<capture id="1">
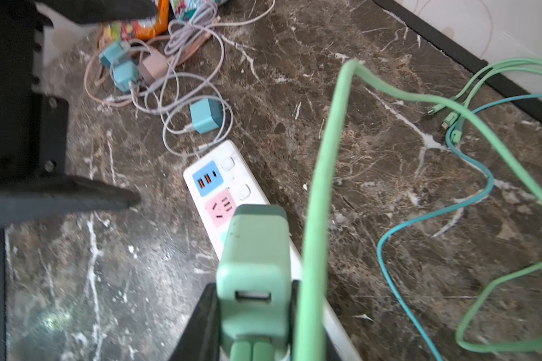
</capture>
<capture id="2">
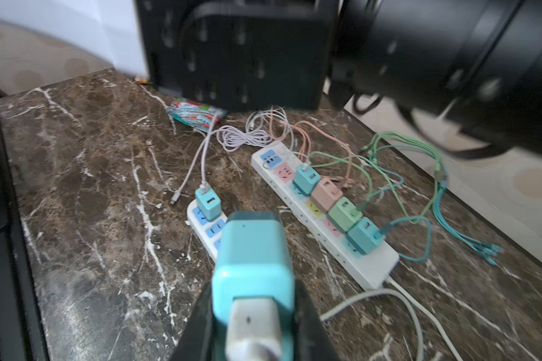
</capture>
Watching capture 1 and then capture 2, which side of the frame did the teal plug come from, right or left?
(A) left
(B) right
A

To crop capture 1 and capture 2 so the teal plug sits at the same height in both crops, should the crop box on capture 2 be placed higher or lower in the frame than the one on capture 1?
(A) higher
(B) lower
B

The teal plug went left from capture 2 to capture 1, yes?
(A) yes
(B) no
A

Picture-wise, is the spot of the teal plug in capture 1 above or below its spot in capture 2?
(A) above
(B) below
A

